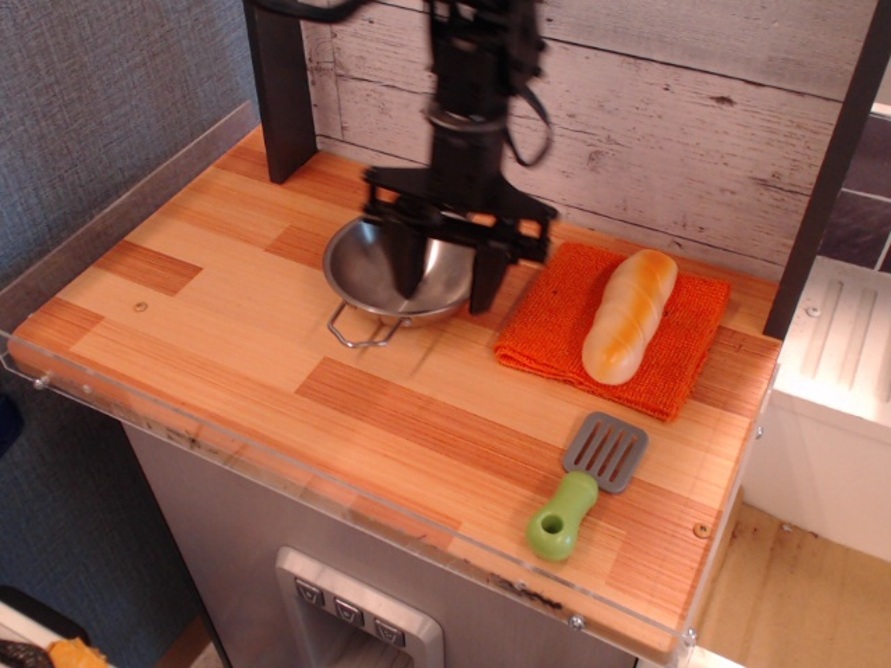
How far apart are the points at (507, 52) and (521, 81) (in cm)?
2.3
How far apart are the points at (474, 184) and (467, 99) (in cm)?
4.3
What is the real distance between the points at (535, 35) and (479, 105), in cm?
3.9
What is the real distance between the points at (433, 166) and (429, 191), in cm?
1.4
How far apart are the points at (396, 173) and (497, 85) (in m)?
0.078
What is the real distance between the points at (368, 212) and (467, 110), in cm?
8.8
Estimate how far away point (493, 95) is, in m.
0.381
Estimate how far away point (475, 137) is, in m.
0.386
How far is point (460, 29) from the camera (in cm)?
38.0
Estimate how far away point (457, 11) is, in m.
0.392
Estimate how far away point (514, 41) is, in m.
0.358
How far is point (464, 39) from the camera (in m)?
0.372
